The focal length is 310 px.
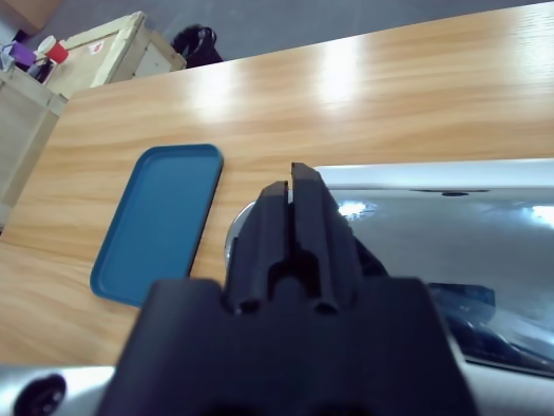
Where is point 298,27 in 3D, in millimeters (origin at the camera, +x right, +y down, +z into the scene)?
(112, -954, 1650)

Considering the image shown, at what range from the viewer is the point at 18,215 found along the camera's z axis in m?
0.59

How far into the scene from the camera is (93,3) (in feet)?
9.91

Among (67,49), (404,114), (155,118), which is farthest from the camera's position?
(67,49)

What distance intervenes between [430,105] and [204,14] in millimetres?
2211

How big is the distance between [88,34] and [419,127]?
4.976ft

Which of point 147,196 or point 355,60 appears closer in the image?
point 355,60

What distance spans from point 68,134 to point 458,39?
26.51 inches

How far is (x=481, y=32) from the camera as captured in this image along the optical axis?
0.34 meters

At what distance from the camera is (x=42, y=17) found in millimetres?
3558

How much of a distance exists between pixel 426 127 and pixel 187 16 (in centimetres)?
236.3

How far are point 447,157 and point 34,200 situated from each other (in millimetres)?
672

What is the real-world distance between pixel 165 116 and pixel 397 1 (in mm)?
1435

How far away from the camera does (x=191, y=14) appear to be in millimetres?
2158

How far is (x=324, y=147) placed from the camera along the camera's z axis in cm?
36.9

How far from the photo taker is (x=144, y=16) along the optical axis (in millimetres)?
1205

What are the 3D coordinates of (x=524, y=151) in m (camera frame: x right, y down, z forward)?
(0.228, -0.052, 0.277)

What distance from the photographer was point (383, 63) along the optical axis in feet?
1.24

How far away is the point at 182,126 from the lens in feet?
1.61

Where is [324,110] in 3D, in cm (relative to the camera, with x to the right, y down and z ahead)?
(5.9, -12.2, 38.9)

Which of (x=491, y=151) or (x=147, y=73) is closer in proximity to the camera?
(x=491, y=151)

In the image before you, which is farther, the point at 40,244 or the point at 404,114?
the point at 40,244

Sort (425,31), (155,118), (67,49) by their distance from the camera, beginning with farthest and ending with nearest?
(67,49) > (155,118) > (425,31)
